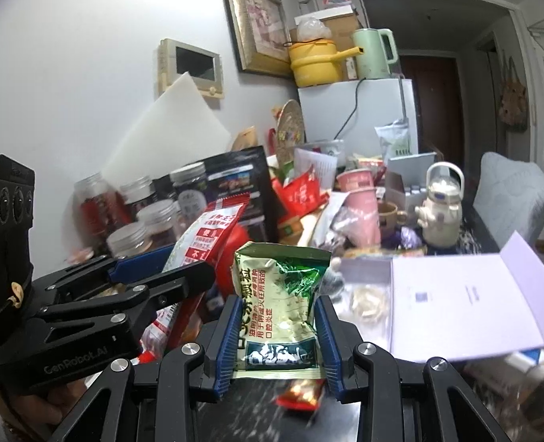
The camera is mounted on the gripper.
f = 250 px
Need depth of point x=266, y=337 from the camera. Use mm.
102 mm
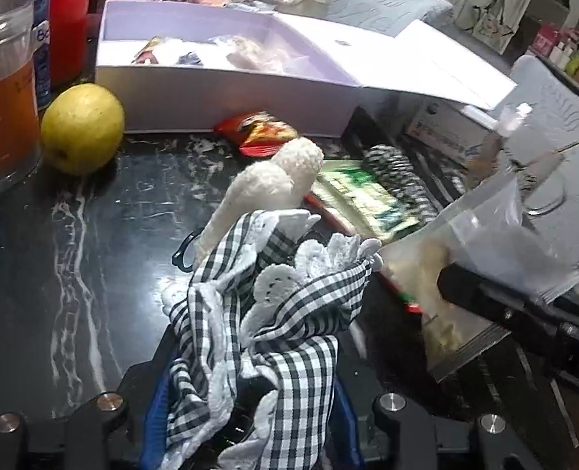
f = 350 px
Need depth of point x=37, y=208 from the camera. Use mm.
169 mm
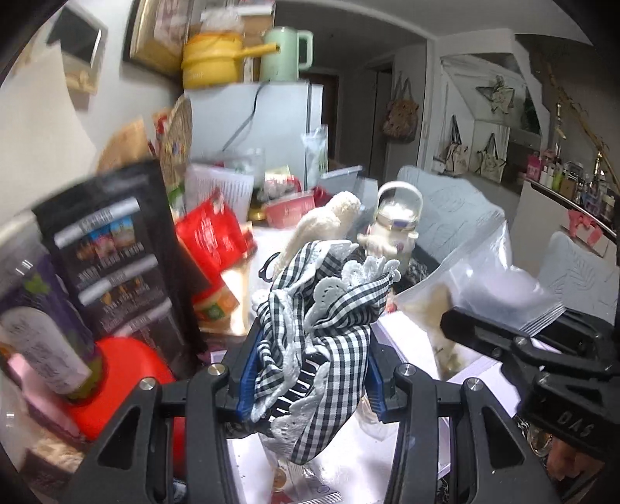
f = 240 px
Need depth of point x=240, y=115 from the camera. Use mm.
697 mm
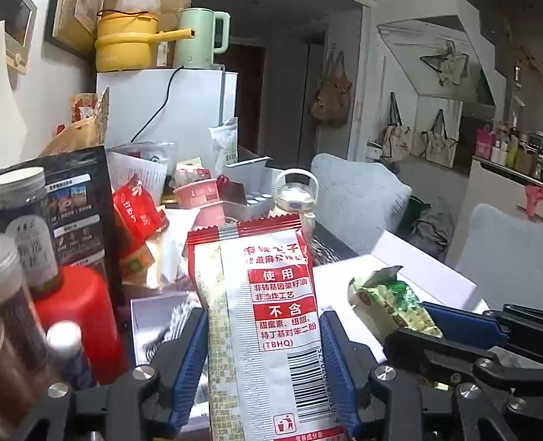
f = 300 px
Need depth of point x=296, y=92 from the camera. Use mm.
3237 mm
